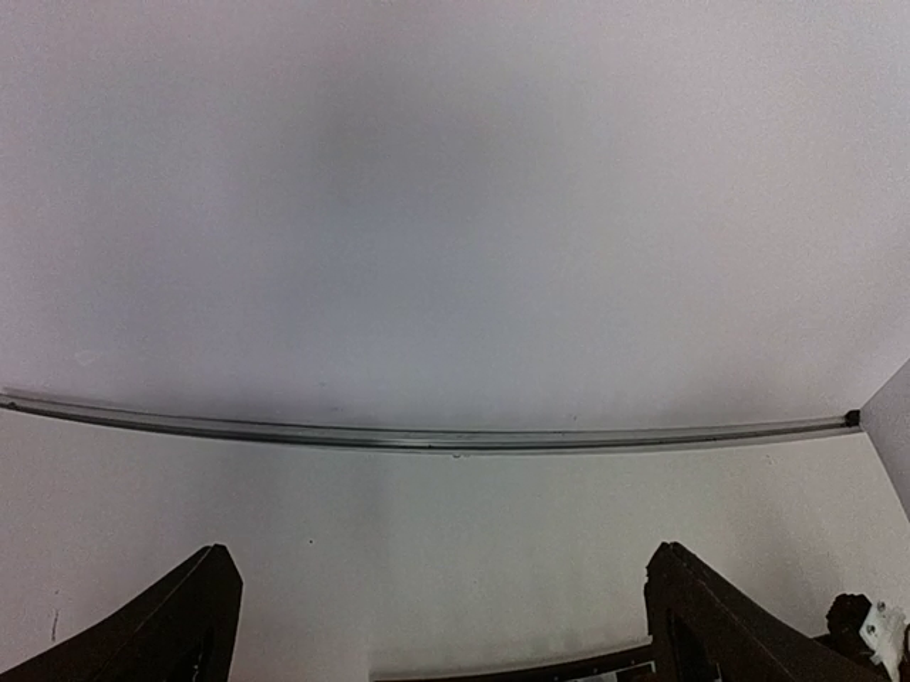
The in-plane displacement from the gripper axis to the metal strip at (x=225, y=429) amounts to 0.196 metres left and 0.162 metres down.
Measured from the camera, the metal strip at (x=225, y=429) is 0.401 metres away.
